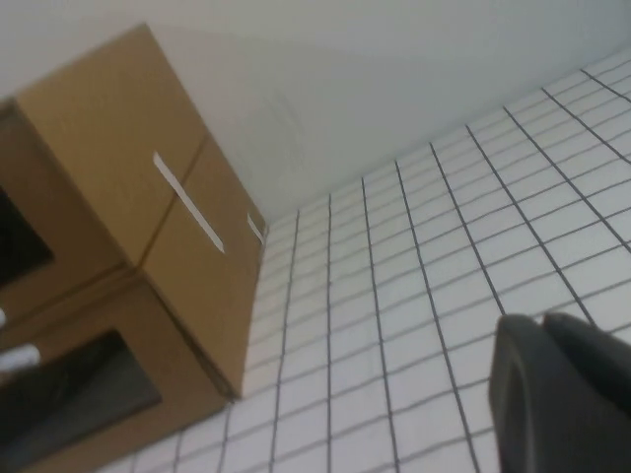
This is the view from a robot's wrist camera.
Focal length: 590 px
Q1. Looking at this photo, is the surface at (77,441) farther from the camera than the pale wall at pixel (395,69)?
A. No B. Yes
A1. A

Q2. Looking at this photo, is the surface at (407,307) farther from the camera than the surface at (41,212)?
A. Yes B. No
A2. A

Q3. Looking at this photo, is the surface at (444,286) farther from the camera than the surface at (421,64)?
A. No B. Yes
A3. A

